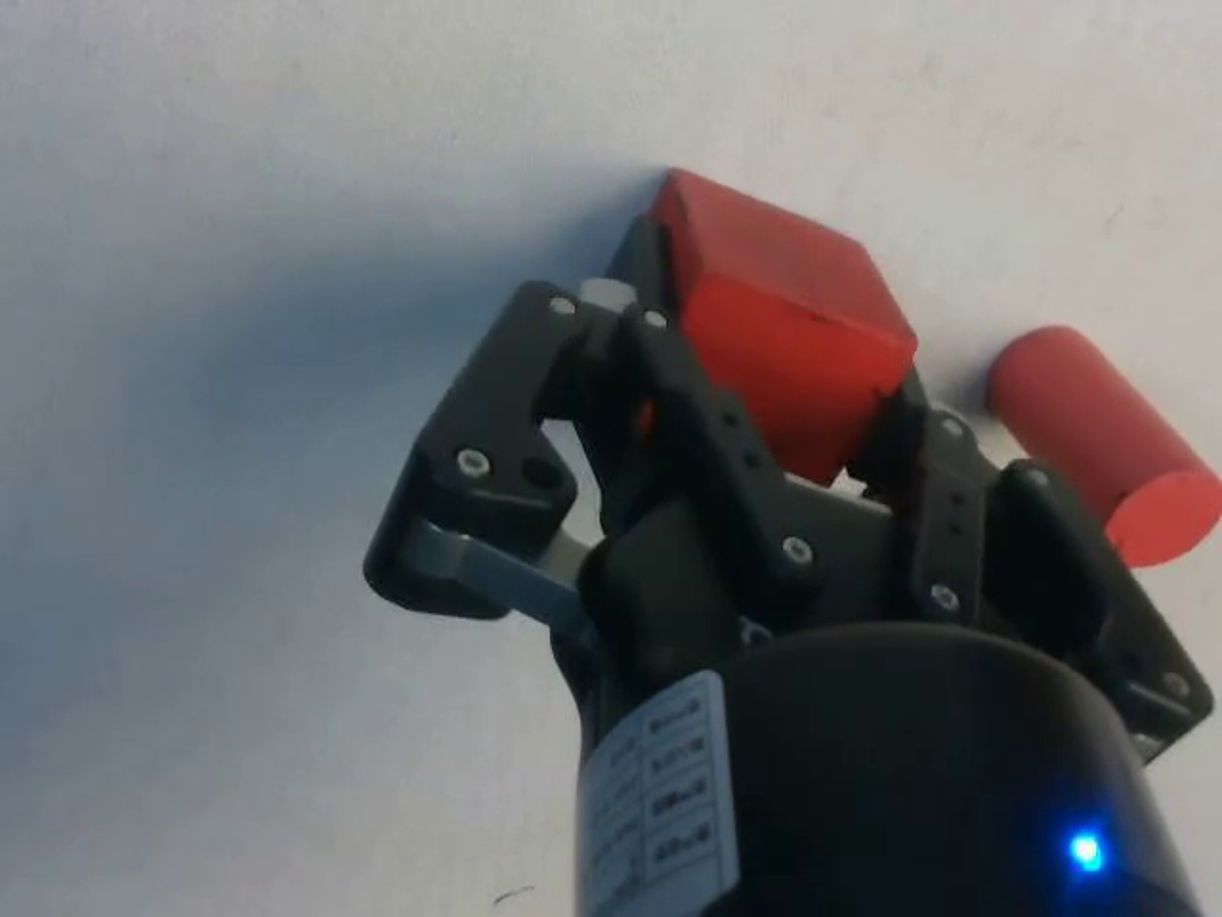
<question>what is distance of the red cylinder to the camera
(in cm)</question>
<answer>25.7 centimeters.</answer>
